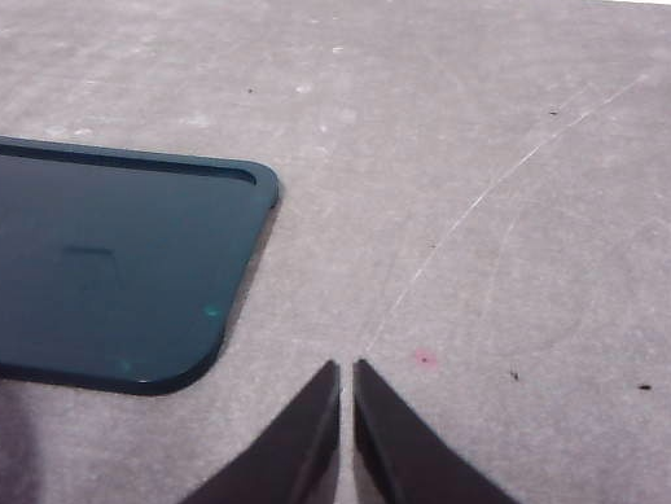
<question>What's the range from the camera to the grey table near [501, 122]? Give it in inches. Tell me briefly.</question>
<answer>Around 16.2 in.</answer>
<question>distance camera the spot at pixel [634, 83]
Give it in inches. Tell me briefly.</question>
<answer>Looks like 18.5 in.</answer>
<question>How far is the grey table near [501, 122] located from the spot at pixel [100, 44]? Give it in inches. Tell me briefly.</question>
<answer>I get 13.4 in.</answer>
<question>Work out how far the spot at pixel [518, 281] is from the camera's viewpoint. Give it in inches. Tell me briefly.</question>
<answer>The camera is 11.2 in from the spot at pixel [518, 281].</answer>
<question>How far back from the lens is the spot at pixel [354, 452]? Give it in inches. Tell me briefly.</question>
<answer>Depth: 4.3 in.</answer>
